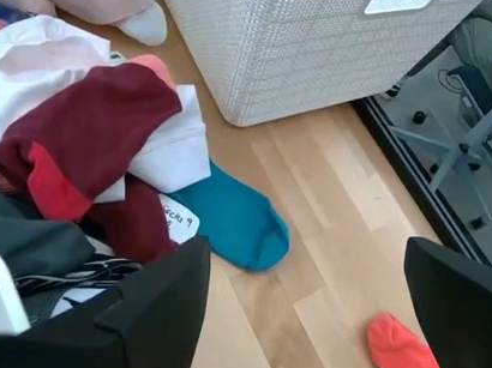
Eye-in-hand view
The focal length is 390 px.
In terms of horizontal position, is the gripper to the right of the red sock at 408,351? True or false?
false
Is the tool center point of the end effector to the left of the teal sock at 240,224? True or false?
false
Can you tell me whether moving the gripper 80 mm forward would bring its fingertips beyond the red sock at 408,351? True or false?
false
To bring the red sock at 408,351 over to the teal sock at 240,224, does the robot need to move it down or up in the image?
up
